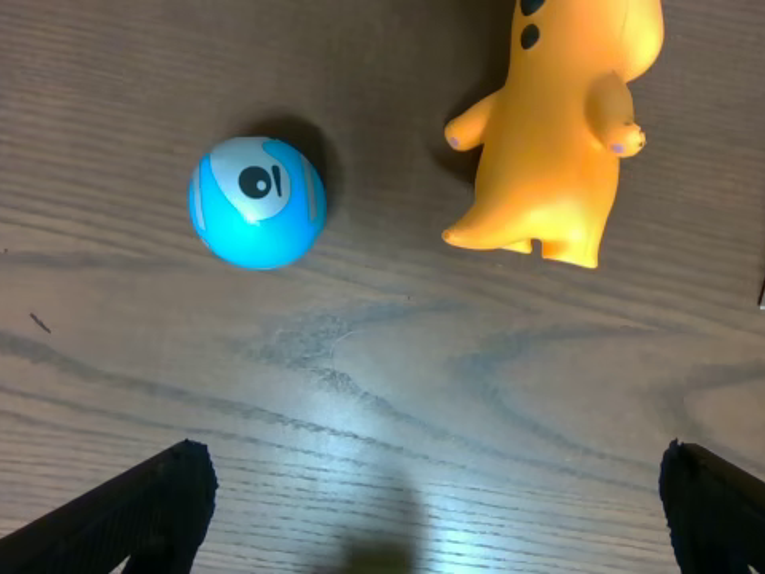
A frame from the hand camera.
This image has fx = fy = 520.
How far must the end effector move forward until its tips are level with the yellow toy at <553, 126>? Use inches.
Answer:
5.8 inches.
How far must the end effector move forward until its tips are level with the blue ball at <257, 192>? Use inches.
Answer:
5.2 inches.
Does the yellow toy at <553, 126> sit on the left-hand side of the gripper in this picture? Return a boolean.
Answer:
False
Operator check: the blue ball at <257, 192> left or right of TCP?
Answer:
Left.
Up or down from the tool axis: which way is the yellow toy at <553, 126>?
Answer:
Up.
